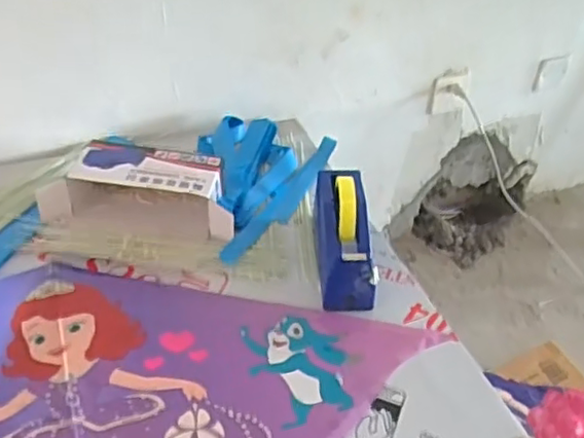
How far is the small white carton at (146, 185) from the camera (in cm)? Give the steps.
Opposite edges: (37, 193), (233, 218)
Physical span ≈ 29.7 cm
Span in pixels = √((233 − 37)² + (218 − 193)²) = 198 px
Focal length ≈ 660 px
Depth = focal length × physical span ÷ span in pixels = 660 × 29.7 ÷ 198 = 99.0 cm
